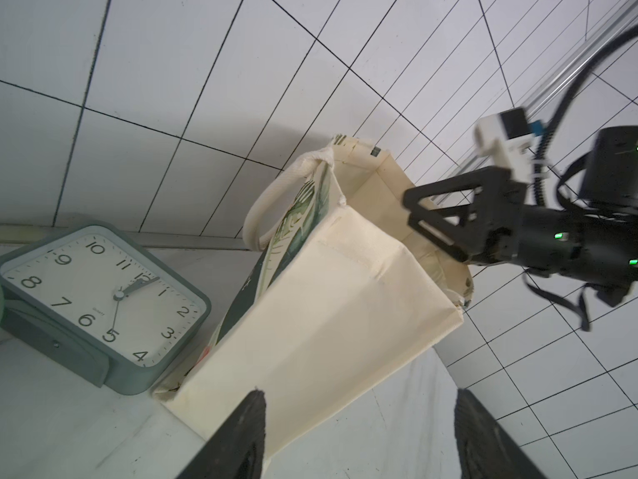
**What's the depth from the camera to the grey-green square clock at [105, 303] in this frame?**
27.7 centimetres

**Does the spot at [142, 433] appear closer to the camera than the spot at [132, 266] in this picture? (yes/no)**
yes

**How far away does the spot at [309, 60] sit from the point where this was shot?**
32.3 centimetres

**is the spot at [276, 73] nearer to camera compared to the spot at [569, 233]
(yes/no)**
no

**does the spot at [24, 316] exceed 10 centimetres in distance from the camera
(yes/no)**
yes

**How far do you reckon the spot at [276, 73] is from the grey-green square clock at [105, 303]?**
27.1 centimetres

